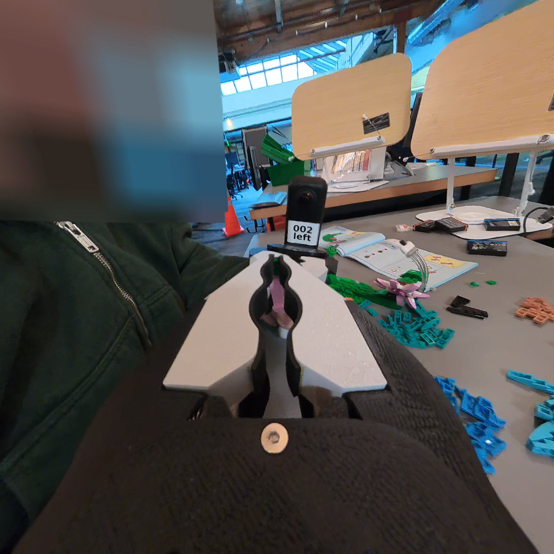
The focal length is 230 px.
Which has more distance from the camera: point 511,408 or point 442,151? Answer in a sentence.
Ranking point 442,151 and point 511,408 by depth, the farther comes out as point 442,151.
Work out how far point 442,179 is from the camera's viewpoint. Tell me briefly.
Point 442,179 is at a depth of 68.5 cm.
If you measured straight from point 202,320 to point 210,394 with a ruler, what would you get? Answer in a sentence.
The actual distance between point 202,320 and point 210,394 is close to 2.9 cm.
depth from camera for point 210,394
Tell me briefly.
The scene depth at point 210,394 is 6.3 cm.
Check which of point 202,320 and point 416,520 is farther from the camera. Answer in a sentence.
Comparing point 416,520 and point 202,320, the more distant object is point 202,320.
